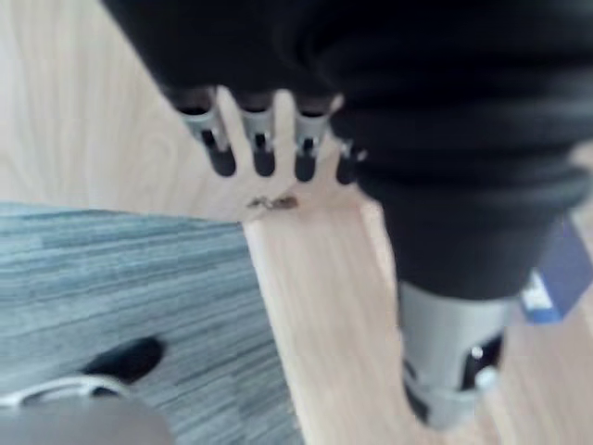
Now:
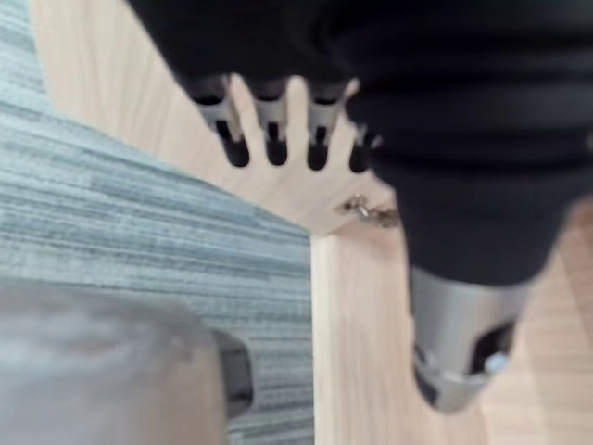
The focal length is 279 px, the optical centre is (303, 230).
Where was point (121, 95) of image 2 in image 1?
[43, 185]
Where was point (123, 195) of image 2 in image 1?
[73, 243]
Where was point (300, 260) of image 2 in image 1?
[237, 244]
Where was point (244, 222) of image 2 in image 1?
[182, 230]
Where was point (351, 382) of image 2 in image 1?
[294, 320]
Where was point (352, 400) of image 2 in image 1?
[297, 331]
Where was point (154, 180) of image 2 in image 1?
[93, 222]
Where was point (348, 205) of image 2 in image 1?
[256, 202]
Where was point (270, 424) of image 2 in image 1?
[245, 362]
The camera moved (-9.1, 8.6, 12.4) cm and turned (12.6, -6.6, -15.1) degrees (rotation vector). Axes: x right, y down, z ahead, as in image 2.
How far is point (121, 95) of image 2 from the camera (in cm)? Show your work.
Match in image 1: (43, 185)
Lens distortion: small
With the camera's turn undone = (43, 185) rotated by (-12.6, 6.6, 15.1) degrees = (114, 193)
Disparity in y = 193 - 95 = 98 px
Pixels from centre = 193 - 230 = -37 px
Depth = (focal length × move down - pixels from centre × move ahead) / disparity = (279 × 8.6 - (-37) × 12.4) / 98 = (2399.4 - (-458.8)) / 98 = 2858.2 / 98 = 29.2 cm
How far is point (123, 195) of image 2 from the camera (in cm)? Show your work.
Match in image 1: (73, 243)
Lens distortion: small
With the camera's turn undone = (73, 243) rotated by (-12.6, 6.6, 15.1) degrees = (117, 249)
Disparity in y = 249 - 195 = 54 px
Pixels from centre = 249 - 230 = 19 px
Depth = (focal length × move down - pixels from centre × move ahead) / disparity = (279 × 8.6 - 19 × 12.4) / 54 = (2399.4 - 235.6) / 54 = 2163.8 / 54 = 40.1 cm
